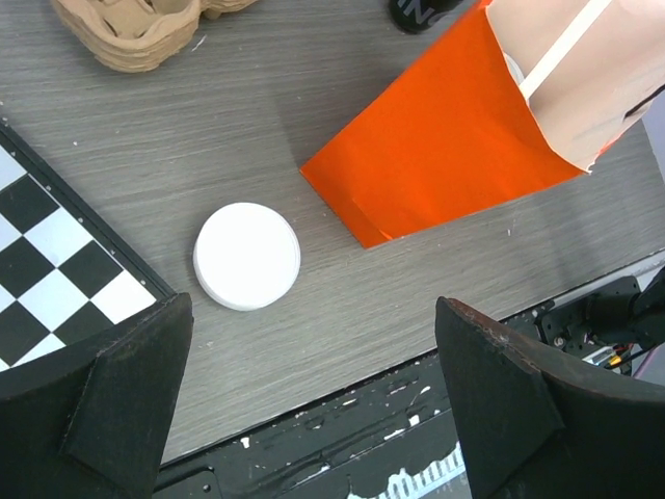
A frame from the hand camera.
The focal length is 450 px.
Along the tool axis, the white lid at pixel <247, 255> sits beyond the tool tip by 16.6 cm.
The checkerboard at pixel <9, 280> is located 30.1 cm from the end effector's fingertips.
Along the tool axis, the orange bag at pixel <444, 153> sits beyond the tool tip by 17.1 cm.
Aligning the TCP with the white lid at pixel <247, 255> requires a shift to the left.
